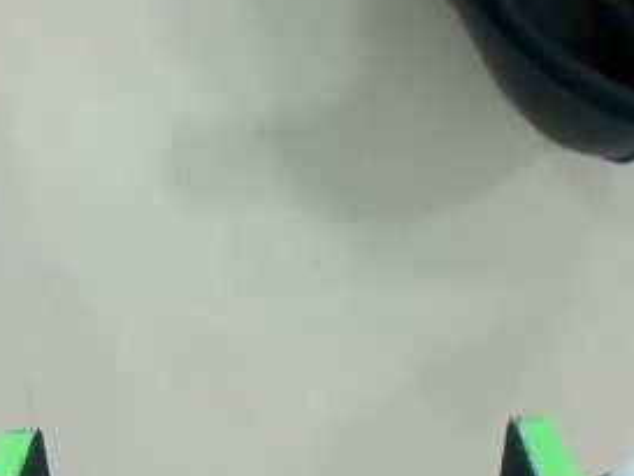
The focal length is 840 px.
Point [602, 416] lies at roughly 13.5 inches from the camera.
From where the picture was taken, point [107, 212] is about 12.1 inches away.
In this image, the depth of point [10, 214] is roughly 12.0 inches.
